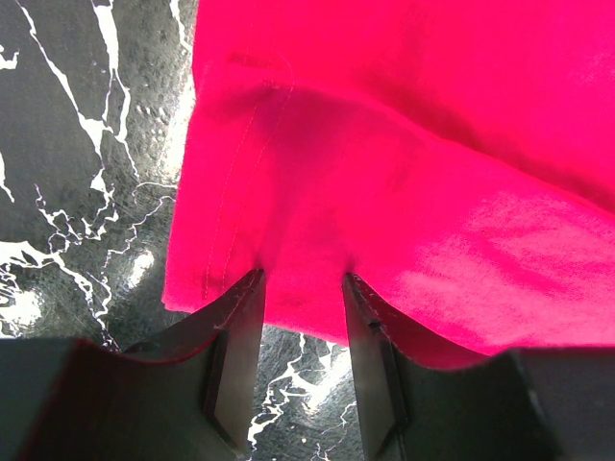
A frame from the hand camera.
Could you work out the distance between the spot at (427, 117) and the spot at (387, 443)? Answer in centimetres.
~9.2 centimetres
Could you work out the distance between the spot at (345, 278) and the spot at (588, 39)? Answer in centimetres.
~10.5 centimetres
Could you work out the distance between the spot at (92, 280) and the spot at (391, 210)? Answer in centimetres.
~12.9 centimetres
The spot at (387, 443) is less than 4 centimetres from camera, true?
no
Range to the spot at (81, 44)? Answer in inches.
~4.4 inches
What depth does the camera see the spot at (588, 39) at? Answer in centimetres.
~10.6 centimetres
